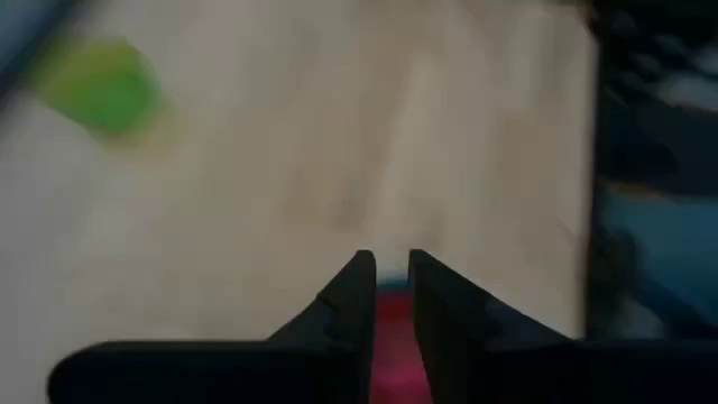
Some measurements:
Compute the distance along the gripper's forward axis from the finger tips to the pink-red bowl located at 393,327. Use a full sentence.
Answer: Moving straight along its axis, the tool tip reaches the level of the pink-red bowl located at 393,327 after 210 mm.
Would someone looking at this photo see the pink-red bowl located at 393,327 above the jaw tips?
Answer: No.
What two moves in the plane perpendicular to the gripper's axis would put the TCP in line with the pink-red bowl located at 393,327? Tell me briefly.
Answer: The gripper should go 21 mm right and 188 mm down.
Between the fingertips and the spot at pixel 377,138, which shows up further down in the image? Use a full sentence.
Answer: In the image, the fingertips appear further down.
